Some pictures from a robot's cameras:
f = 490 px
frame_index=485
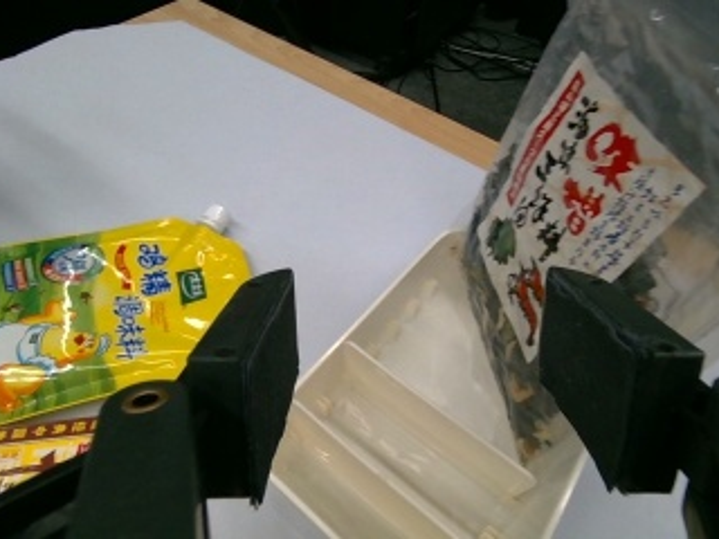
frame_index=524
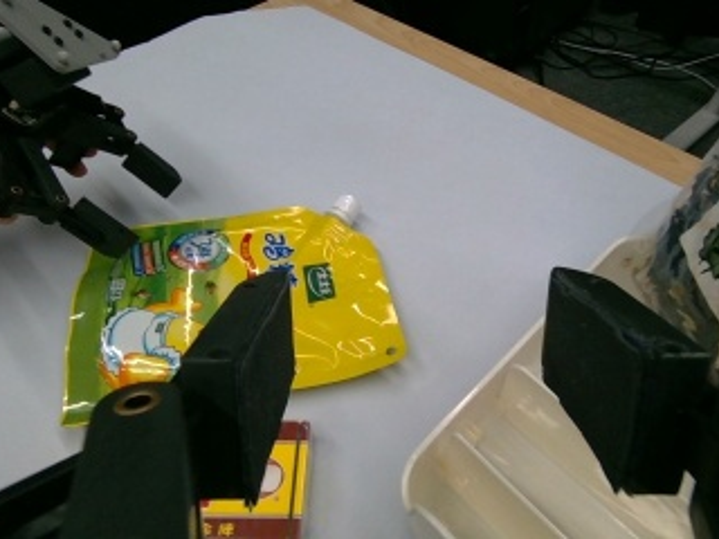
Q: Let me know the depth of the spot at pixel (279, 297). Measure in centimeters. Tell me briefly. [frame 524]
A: Roughly 8.9 centimeters from the viewpoint.
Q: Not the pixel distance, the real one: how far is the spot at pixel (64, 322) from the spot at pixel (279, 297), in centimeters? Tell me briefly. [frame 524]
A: About 31.1 centimeters, straight-line.
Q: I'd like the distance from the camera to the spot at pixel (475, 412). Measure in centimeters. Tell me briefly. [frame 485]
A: About 32.5 centimeters.
